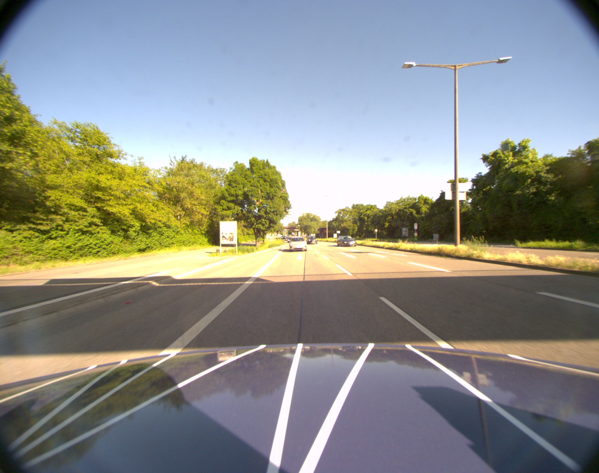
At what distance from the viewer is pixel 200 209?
25.7 meters

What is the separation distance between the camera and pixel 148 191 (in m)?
16.4

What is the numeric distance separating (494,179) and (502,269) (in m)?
31.5

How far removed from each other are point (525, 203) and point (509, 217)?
2446 mm

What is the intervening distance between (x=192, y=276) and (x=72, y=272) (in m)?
5.96

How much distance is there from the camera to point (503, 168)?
95.6 ft

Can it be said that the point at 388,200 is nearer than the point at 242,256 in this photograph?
No

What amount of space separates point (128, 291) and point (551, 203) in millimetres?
38155

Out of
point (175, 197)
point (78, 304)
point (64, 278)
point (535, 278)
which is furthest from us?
point (175, 197)

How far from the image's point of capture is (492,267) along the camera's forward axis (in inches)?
352

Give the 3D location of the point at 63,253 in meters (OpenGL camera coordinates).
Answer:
(-12.88, -0.78, -11.44)

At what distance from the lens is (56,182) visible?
12286 mm

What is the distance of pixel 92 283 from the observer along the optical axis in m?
7.86

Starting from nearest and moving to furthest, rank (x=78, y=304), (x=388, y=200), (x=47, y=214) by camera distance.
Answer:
(x=78, y=304), (x=47, y=214), (x=388, y=200)

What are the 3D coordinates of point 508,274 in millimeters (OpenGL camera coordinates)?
(7444, -1255, -7521)

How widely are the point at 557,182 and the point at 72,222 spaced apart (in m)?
43.4

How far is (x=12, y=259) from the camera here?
9444 millimetres

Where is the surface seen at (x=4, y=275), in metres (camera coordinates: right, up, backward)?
(-12.11, -1.48, -8.58)

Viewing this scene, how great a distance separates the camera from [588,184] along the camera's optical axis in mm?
23267

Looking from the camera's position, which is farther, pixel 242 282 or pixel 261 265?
pixel 261 265

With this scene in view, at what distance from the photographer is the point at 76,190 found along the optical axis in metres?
14.0

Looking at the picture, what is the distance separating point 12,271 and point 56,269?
150 centimetres

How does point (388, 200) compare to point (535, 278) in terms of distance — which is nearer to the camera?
point (535, 278)
